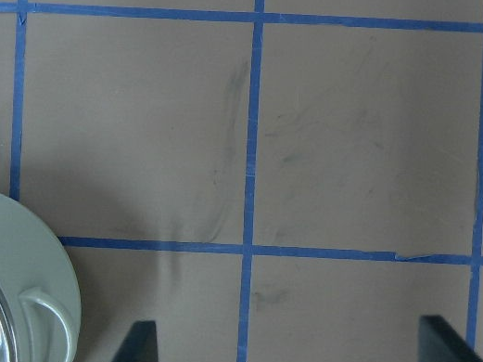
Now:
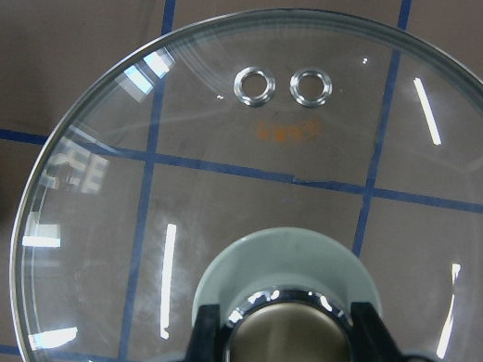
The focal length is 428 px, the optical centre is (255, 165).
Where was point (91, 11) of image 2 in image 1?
[179, 115]
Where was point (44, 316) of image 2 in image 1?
out of view
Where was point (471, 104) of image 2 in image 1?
out of view
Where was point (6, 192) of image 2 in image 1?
[109, 300]
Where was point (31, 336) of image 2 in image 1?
out of view
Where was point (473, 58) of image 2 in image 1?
out of view
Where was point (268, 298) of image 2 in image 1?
out of view
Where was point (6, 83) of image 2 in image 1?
[102, 193]
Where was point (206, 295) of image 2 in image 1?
moved
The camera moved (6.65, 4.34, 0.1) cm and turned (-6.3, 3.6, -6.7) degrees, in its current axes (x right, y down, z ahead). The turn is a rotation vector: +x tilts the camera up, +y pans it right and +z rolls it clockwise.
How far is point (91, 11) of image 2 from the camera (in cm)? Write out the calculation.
Same point in image 1: (179, 115)
Lens distortion: small
Without the rotation = (179, 115) rotated by (6.3, -3.6, 6.7) degrees = (158, 55)
Disparity in x = 158 − 91 = 67 px
Pixels from centre = 158 − 255 = -97 px
Depth = (focal length × move right − pixels from centre × move ahead) / disparity = (428 × 6.65 − (-97) × 0.1) / 67 = (2846.2 − (-9.7)) / 67 = 2855.9 / 67 = 42.6 cm
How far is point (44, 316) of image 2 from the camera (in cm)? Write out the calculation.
Same point in image 1: out of view, so can't triangulate
Estimated depth ≈ 20.0 cm
